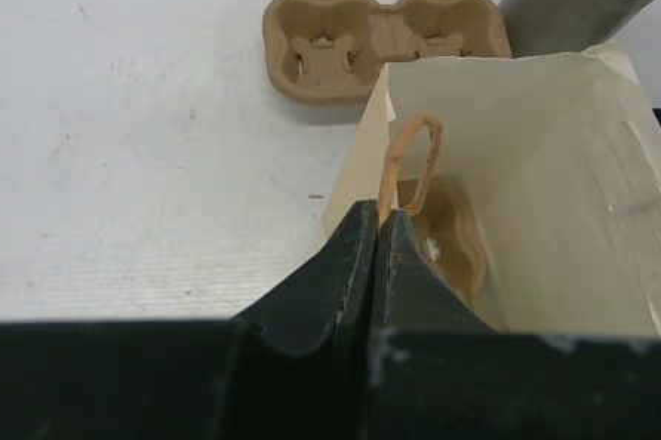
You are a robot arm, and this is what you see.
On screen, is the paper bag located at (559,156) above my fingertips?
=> Yes.
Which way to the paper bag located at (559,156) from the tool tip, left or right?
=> Right.
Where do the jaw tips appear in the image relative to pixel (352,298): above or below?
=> Above.
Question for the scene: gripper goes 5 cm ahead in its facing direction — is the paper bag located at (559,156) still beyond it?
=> Yes.
